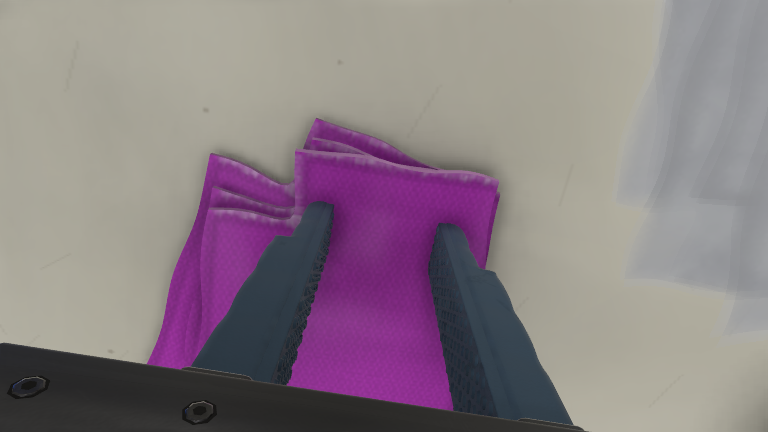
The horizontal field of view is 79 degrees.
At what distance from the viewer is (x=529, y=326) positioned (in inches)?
9.17

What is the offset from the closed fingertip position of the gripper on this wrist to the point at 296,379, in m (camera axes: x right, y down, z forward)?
(-0.041, 0.069, 0.016)

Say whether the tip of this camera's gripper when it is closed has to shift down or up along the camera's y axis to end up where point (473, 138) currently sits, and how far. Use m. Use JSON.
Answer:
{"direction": "up", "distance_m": 0.043}

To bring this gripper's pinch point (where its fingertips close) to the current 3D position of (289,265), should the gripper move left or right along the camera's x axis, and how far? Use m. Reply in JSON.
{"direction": "left", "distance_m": 0.027}

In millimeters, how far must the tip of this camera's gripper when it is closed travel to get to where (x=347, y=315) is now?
40

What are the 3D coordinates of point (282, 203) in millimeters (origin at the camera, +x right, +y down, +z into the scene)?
(-45, -6, 209)

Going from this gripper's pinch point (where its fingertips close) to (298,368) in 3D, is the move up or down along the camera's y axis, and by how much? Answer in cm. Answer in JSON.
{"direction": "down", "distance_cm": 6.3}

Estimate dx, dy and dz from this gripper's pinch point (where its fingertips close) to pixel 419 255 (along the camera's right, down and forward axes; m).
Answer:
(0.017, 0.008, 0.002)

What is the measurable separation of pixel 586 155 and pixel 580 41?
48 millimetres

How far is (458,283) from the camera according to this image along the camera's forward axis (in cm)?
15.0

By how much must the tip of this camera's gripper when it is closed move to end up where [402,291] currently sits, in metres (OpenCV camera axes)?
(0.009, 0.025, 0.004)

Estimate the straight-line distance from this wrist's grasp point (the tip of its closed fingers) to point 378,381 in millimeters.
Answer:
72

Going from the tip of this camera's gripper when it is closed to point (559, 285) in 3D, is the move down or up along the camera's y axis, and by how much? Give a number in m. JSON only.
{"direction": "down", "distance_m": 0.024}

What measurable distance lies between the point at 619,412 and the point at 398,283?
0.480ft

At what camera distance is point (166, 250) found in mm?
221

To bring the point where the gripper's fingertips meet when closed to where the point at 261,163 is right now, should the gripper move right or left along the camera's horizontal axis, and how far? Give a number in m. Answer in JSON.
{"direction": "left", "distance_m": 0.054}

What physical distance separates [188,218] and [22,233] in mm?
80

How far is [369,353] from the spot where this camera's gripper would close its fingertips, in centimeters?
5.6

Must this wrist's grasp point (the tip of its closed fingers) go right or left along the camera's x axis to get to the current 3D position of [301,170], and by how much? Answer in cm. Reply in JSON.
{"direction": "left", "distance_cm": 3.4}

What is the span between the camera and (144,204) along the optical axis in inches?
8.40
